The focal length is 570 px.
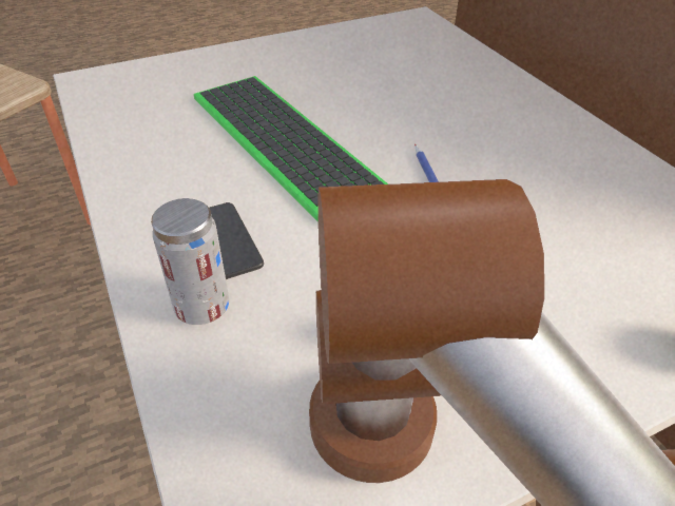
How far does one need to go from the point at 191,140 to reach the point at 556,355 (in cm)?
79.7

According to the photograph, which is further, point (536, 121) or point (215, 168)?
point (536, 121)

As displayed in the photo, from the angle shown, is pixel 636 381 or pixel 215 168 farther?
pixel 215 168

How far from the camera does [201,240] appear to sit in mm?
597

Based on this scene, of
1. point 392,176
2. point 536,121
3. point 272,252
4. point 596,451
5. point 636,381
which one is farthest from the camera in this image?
point 536,121

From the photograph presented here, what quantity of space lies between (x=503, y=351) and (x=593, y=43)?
3.398 feet

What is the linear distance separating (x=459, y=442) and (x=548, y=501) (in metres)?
0.263

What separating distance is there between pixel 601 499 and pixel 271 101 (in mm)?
877

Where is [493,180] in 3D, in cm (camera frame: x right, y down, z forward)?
(8.5, -3.9, 31.2)

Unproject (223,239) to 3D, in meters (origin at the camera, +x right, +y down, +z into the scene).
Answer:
(-0.155, -0.018, 0.775)

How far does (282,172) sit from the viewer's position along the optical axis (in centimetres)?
87.6

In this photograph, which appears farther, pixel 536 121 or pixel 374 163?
pixel 536 121

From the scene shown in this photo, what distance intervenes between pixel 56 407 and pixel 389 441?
3.484ft

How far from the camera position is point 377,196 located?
289 millimetres

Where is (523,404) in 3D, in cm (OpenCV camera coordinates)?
(9.4, 7.7, 29.1)

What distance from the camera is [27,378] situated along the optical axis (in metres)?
1.373

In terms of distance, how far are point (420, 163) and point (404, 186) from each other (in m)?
0.624

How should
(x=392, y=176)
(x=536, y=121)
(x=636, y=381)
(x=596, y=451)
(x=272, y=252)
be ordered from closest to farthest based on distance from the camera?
(x=596, y=451), (x=636, y=381), (x=272, y=252), (x=392, y=176), (x=536, y=121)

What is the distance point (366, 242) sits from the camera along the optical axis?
271 millimetres

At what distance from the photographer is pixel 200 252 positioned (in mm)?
601

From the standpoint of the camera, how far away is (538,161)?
36.58 inches

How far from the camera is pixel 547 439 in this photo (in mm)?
294

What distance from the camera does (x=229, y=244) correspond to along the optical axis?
2.524 ft
